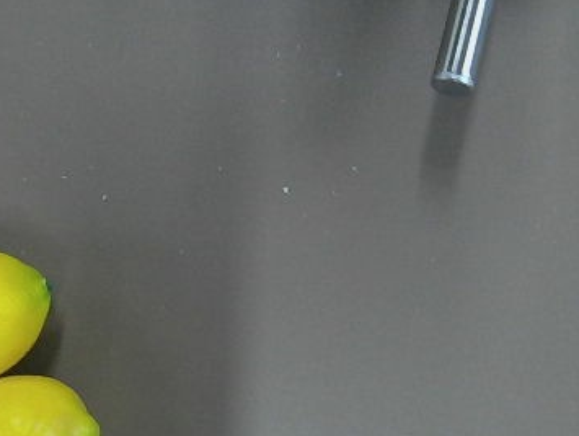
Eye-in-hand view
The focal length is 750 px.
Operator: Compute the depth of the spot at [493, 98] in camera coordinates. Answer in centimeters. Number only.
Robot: 39.3
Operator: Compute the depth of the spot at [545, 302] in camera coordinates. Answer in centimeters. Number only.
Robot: 38.7
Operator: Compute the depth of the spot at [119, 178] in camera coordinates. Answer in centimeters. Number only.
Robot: 40.2
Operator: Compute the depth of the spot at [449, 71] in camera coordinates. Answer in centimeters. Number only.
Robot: 33.8
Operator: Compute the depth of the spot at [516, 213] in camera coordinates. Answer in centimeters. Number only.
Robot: 39.0
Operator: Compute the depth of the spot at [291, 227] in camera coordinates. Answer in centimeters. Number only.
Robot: 39.6
